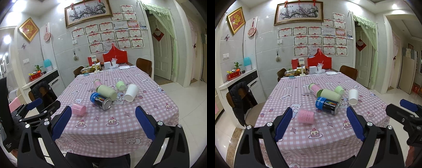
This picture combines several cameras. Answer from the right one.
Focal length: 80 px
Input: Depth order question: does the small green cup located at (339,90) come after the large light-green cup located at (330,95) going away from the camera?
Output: Yes.
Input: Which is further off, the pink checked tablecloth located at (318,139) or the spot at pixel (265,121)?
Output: Probably the spot at pixel (265,121).
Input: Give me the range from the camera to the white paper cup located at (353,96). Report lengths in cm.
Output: I'd say 42.0 centimeters.
